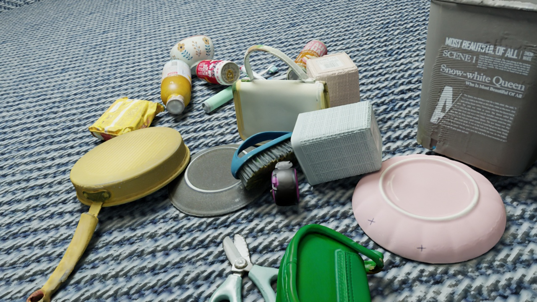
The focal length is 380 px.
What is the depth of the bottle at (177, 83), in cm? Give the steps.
Opposite edges: (177, 59), (174, 114)
Real span ≈ 12.5 cm
Span in pixels = √((177 - 174)² + (114 - 59)²) = 55 px
Distance = focal length · real span / span in pixels = 380 · 12.5 / 55 = 86.4 cm
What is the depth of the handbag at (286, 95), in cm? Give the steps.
Opposite edges: (232, 93), (328, 93)
Real span ≈ 16.2 cm
Span in pixels = 328 - 232 = 96 px
Distance = focal length · real span / span in pixels = 380 · 16.2 / 96 = 64.1 cm
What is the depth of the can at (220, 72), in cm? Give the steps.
Opposite edges: (195, 70), (239, 73)
Real span ≈ 10.1 cm
Span in pixels = √((239 - 195)² + (73 - 70)²) = 44 px
Distance = focal length · real span / span in pixels = 380 · 10.1 / 44 = 87.2 cm
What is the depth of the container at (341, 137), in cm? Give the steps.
Opposite edges: (294, 152), (380, 132)
Real span ≈ 13.2 cm
Span in pixels = √((380 - 294)² + (152 - 132)²) = 88 px
Distance = focal length · real span / span in pixels = 380 · 13.2 / 88 = 57.0 cm
